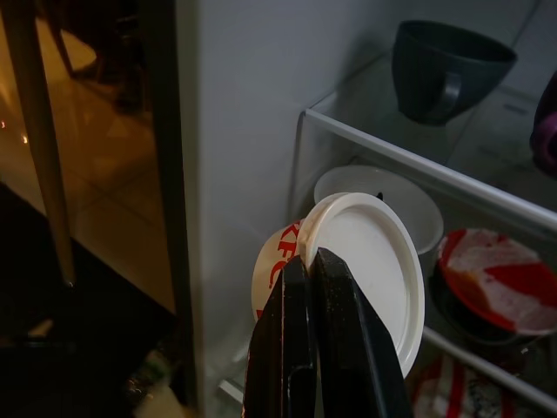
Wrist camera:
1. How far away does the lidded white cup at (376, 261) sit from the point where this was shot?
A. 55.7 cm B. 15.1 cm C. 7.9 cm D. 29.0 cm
B. 15.1 cm
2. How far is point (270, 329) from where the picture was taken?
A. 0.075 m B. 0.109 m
A. 0.075 m
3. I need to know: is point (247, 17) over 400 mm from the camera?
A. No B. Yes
A. No
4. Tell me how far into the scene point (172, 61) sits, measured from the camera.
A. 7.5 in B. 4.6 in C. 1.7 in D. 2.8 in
A. 7.5 in
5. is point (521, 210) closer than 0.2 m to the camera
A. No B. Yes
A. No
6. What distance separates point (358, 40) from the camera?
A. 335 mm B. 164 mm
A. 335 mm
